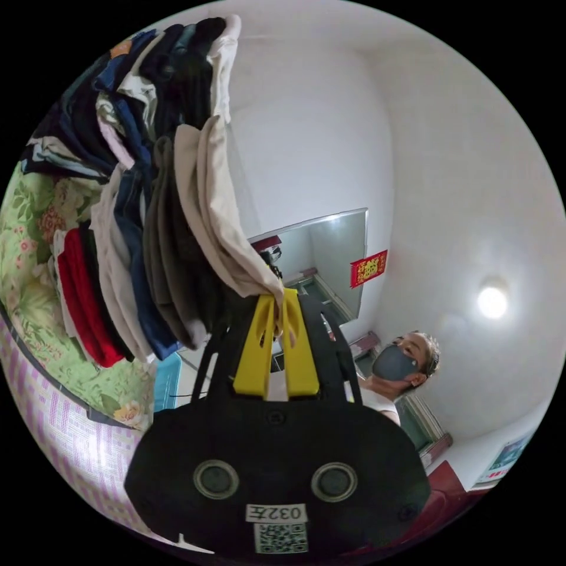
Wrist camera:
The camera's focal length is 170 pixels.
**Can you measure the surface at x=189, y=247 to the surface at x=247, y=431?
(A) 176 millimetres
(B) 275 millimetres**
(A) 176 millimetres

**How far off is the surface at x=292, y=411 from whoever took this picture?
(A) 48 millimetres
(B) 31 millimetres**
(A) 48 millimetres

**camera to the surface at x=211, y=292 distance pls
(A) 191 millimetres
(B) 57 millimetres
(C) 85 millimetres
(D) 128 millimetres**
(A) 191 millimetres

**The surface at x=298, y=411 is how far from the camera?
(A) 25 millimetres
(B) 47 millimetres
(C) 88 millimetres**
(B) 47 millimetres

